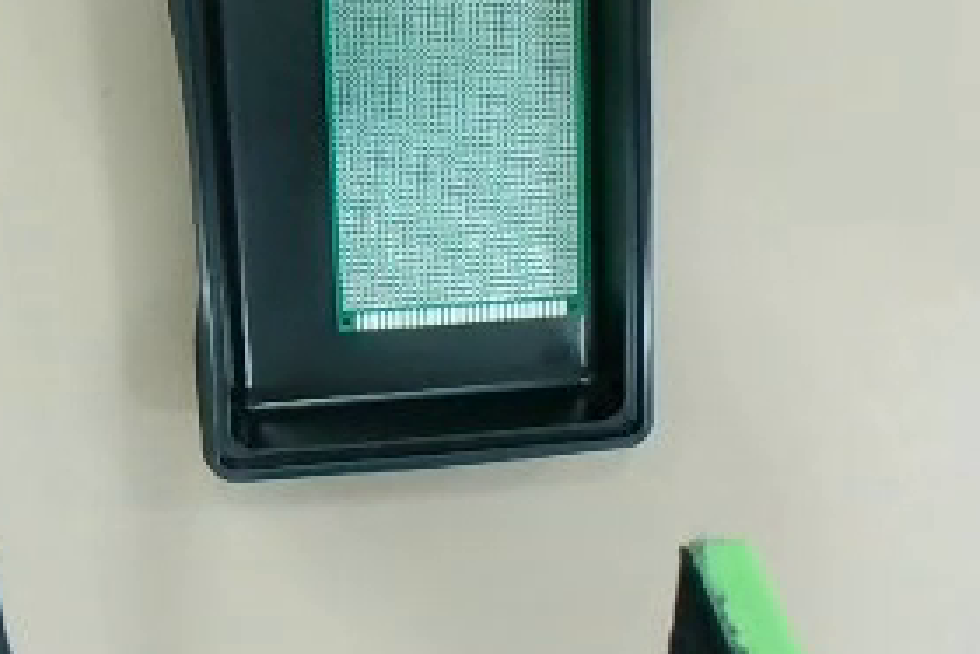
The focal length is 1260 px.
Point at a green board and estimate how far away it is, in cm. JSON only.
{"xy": [453, 43], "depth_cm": 38.1}
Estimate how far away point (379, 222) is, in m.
0.39
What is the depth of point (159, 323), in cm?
39.4
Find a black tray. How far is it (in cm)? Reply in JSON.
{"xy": [306, 393], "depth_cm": 40.0}
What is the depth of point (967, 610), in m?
0.44
